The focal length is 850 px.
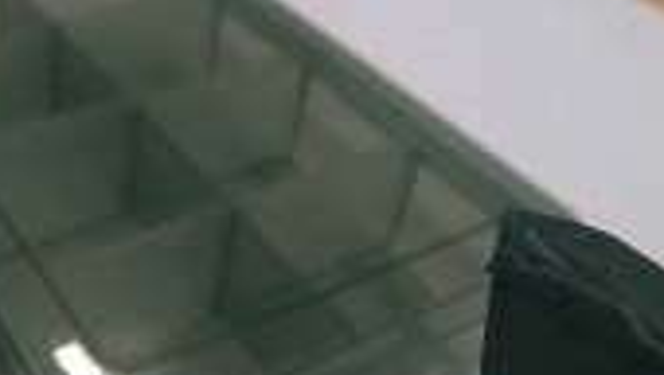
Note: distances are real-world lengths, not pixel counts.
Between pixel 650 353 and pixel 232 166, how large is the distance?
7.92 inches

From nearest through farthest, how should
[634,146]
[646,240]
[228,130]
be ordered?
[228,130] < [646,240] < [634,146]

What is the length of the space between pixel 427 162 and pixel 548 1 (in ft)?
0.68

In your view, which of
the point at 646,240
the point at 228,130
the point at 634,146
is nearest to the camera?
the point at 228,130

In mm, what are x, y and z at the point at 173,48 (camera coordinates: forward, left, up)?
(289, 55, 48)

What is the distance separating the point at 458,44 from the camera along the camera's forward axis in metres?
0.37

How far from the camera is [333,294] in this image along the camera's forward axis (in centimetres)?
17.9

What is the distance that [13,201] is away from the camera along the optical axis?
218 millimetres

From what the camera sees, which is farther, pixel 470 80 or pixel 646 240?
pixel 470 80

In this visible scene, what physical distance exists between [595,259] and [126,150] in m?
0.17

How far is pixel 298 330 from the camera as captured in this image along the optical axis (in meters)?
0.17

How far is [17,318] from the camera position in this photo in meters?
0.15

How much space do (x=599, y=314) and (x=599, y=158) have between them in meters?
0.25

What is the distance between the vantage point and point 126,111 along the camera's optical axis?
22.6 cm

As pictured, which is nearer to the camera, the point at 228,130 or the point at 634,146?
the point at 228,130

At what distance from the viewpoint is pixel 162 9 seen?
0.908 feet

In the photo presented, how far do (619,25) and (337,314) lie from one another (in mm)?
280

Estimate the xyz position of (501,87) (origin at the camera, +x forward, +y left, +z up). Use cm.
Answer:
(35.0, -6.3, 3.8)

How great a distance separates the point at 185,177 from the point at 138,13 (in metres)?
0.08

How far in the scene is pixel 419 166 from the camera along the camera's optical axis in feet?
0.78

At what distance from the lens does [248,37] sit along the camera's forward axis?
286 millimetres

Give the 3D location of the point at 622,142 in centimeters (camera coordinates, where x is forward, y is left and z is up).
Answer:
(33.5, -10.1, 1.6)
